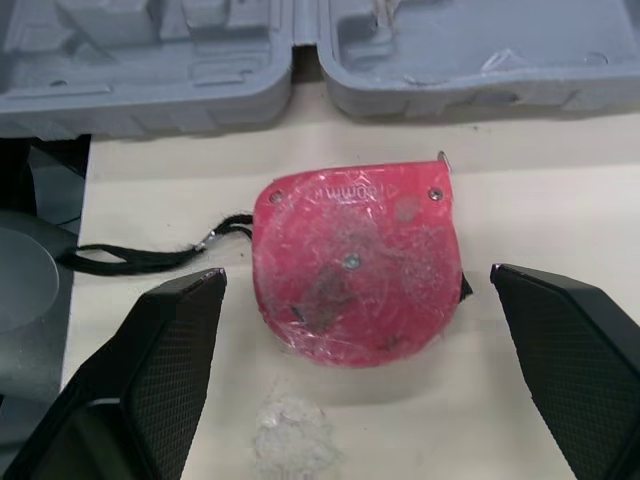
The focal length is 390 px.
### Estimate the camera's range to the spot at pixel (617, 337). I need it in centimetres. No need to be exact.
6 centimetres

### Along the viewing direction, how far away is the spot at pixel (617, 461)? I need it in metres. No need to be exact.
0.06 metres

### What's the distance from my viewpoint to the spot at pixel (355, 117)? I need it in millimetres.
138 millimetres

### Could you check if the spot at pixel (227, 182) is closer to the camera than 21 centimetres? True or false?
true

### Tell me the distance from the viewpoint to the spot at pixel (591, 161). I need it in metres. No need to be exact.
0.13 metres

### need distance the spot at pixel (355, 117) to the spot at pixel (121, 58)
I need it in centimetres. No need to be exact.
9 centimetres

